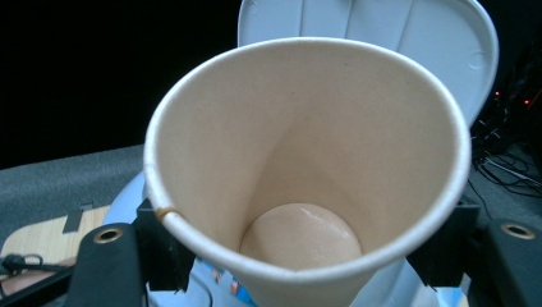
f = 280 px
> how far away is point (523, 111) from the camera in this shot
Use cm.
158.5 centimeters
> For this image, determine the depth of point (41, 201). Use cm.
131.1 centimeters
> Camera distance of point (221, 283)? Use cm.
13.6 centimeters
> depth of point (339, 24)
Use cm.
17.2 centimeters
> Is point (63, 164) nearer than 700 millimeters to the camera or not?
no
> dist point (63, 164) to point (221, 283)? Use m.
1.752 meters
